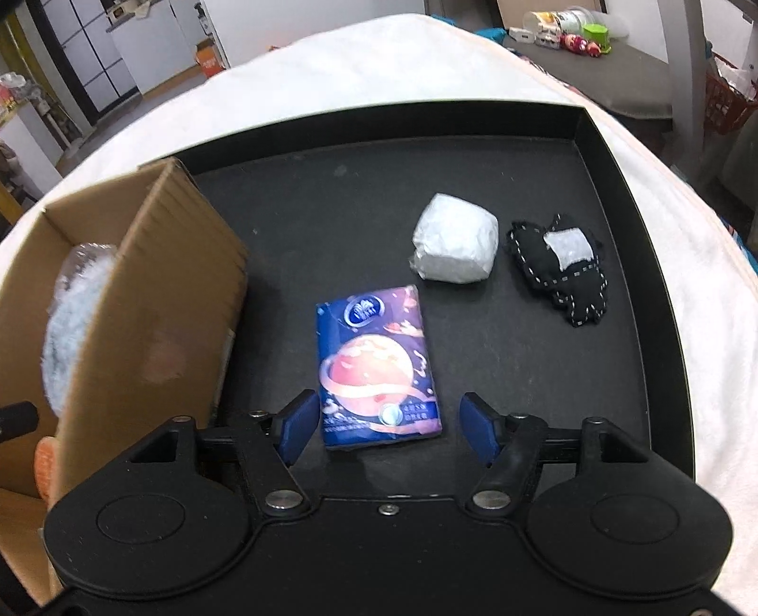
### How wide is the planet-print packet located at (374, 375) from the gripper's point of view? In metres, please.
~0.048 m

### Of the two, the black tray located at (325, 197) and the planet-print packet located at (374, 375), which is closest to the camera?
the planet-print packet

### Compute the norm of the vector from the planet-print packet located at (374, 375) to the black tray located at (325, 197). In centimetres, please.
~13.7 cm

